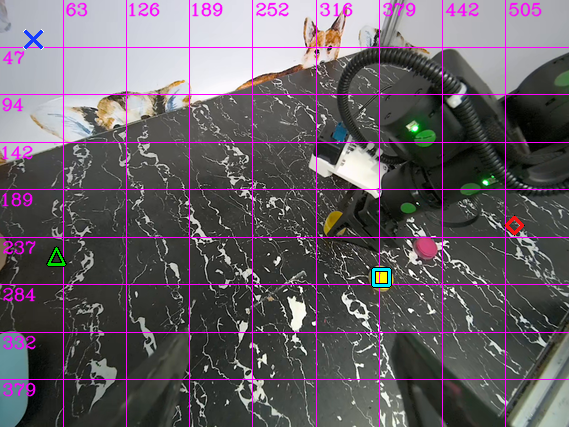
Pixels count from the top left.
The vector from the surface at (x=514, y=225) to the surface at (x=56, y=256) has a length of 74.5 cm.
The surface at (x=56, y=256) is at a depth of 35.8 cm.
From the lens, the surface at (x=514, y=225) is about 41.6 cm away.
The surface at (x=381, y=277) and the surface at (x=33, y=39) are 64.6 cm apart.
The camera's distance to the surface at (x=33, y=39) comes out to 39.1 cm.
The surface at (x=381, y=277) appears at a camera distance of 34.8 cm.
